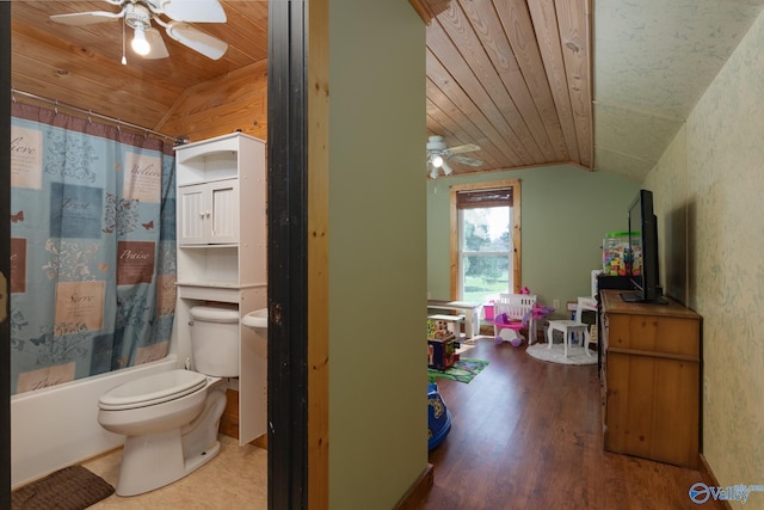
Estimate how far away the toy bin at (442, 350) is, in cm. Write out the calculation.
Opposite edges: (443, 337), (443, 370)
Physical size ~ 32.4 cm
Size in pixels = 370 - 337 = 33 px
Focal length ~ 360 px
Depth = focal length * physical size / size in pixels = 360 * 32.4 / 33 = 353.5 cm
